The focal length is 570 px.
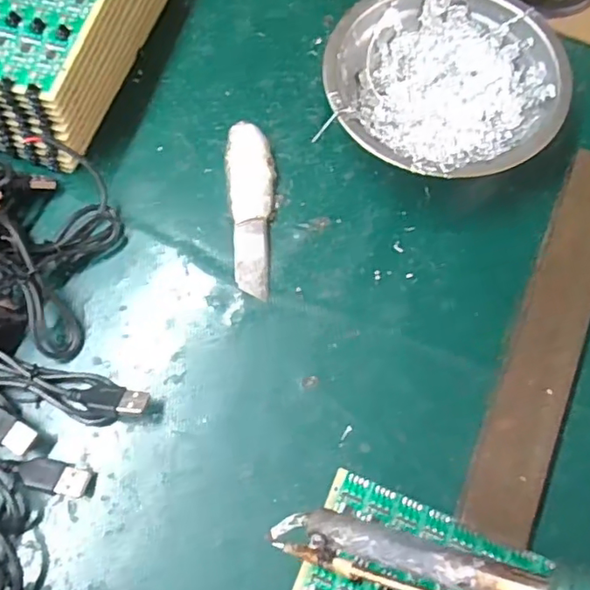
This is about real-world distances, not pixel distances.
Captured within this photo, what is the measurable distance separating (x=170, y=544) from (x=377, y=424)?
0.113 m

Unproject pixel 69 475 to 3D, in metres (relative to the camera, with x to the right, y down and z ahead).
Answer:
(-0.106, 0.085, 0.268)

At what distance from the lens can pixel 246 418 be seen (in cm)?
28.2

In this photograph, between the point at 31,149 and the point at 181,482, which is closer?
the point at 181,482

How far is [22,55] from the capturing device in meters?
0.282

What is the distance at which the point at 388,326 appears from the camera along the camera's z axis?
11.56 inches

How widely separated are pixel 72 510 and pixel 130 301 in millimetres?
106

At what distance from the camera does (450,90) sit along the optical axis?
0.333 m

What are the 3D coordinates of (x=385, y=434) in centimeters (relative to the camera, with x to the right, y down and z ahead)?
(4.5, 6.9, 27.8)

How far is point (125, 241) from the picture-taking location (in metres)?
0.314

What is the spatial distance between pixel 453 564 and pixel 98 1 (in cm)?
30.8

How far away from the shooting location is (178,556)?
0.871 ft

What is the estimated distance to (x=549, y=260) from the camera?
11.29 inches

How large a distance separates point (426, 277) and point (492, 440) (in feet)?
0.293

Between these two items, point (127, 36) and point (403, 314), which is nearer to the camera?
point (403, 314)

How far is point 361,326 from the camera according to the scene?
0.293 metres

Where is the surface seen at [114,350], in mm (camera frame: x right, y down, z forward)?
(-93, 29, 292)

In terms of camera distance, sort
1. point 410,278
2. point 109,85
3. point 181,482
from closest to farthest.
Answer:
point 181,482 → point 410,278 → point 109,85

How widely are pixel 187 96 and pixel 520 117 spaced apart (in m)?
0.195

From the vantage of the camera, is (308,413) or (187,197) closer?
(308,413)

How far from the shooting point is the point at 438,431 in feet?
0.906

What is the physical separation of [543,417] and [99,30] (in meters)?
0.299

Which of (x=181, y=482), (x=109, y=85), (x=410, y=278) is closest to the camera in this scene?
(x=181, y=482)
